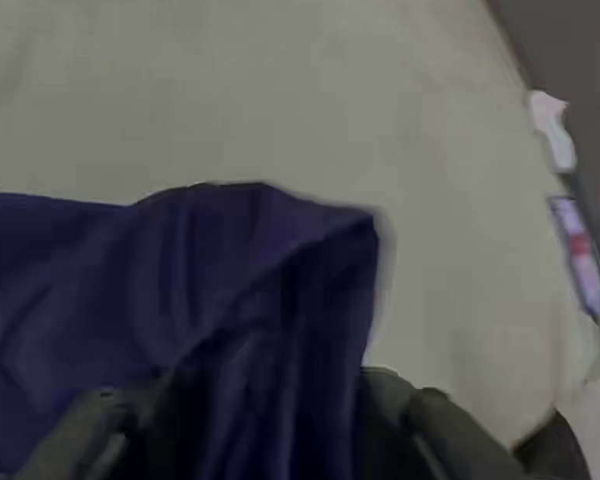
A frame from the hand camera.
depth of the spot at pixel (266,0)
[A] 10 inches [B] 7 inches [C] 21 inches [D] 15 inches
A

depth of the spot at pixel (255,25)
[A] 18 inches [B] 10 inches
B

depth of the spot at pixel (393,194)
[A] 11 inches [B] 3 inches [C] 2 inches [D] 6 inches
A

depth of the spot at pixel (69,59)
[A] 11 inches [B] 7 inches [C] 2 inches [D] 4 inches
B

